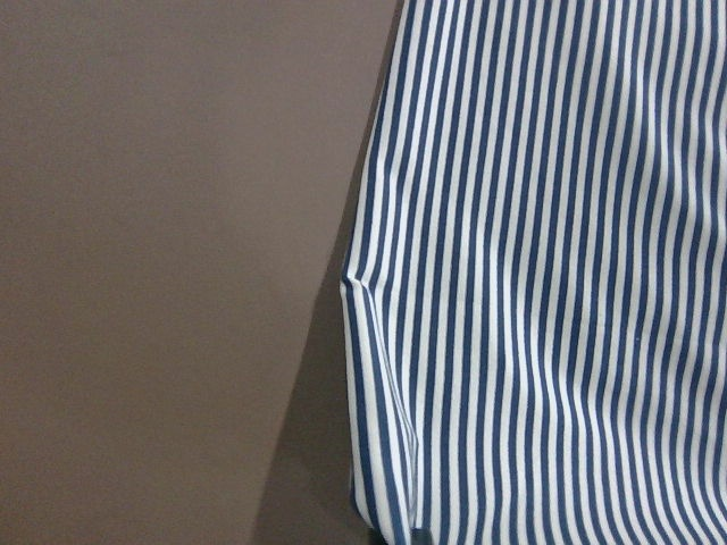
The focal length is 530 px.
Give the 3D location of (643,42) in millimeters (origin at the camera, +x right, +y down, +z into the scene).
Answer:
(121, -101, 228)

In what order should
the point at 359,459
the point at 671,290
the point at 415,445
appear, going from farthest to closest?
the point at 671,290 > the point at 415,445 > the point at 359,459

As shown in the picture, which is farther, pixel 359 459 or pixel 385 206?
pixel 385 206

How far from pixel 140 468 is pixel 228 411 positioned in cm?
3.8

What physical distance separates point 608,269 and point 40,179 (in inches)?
9.05

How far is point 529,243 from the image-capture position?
0.717ft

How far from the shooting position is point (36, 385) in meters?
0.20

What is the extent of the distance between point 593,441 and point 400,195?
12.7cm

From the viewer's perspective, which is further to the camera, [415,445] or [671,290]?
[671,290]

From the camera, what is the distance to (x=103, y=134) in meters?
0.20

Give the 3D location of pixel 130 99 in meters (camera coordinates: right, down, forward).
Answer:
(-0.091, -0.068, 0.205)

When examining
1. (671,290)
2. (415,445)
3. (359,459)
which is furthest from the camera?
(671,290)

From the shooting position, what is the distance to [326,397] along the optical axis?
0.661ft

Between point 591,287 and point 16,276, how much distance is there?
0.23 meters

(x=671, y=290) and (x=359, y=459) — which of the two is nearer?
(x=359, y=459)

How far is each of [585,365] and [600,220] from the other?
6.1 centimetres

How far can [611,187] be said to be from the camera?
224 millimetres

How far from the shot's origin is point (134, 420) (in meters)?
0.20

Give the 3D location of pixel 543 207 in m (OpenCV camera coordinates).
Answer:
(0.075, -0.029, 0.220)

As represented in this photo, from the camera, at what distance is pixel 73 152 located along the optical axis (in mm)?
203

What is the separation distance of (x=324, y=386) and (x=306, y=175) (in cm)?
8.2

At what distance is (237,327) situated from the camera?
20.2cm

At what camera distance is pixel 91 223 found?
201 mm
